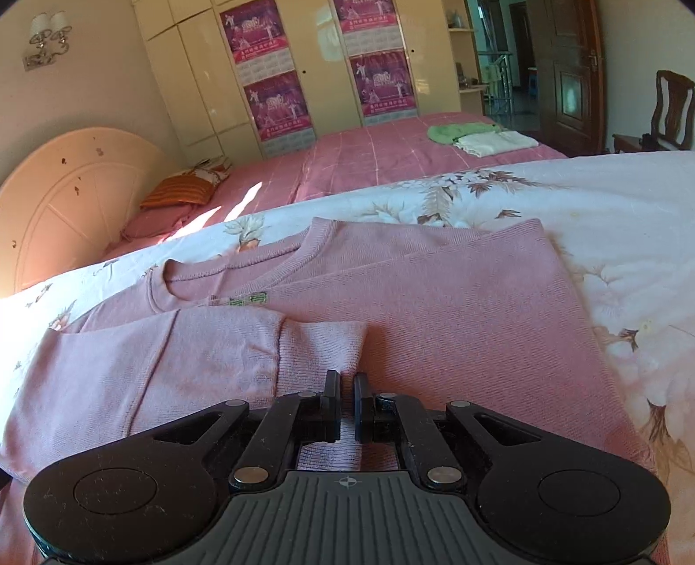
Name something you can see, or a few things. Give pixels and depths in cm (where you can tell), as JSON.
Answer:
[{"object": "green garment", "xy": [458, 130], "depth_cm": 128.0}, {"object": "pink cover", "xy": [370, 163], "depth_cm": 117.8}, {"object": "striped pillow", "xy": [181, 189], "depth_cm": 148.8}, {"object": "chair", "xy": [670, 110]}]

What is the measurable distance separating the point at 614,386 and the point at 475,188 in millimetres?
227

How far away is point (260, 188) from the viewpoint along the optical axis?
1.426 meters

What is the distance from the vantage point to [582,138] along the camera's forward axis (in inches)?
84.29

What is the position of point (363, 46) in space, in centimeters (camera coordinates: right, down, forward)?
(10.4, -160.3, 181.7)

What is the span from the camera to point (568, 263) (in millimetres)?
193

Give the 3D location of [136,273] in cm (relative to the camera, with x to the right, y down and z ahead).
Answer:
(-26.2, -1.5, 35.3)

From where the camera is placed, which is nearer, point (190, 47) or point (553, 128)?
point (190, 47)

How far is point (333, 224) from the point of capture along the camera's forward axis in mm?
286

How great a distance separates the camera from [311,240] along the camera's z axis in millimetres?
282

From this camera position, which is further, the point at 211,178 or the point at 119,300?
the point at 211,178

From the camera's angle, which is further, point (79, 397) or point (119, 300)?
point (119, 300)

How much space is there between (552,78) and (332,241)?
10.803ft

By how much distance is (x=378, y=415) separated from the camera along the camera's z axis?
0.314 feet

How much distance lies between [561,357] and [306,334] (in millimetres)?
149

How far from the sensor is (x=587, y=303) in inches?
6.42

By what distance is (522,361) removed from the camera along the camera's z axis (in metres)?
0.148

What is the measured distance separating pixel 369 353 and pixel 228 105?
7.868ft
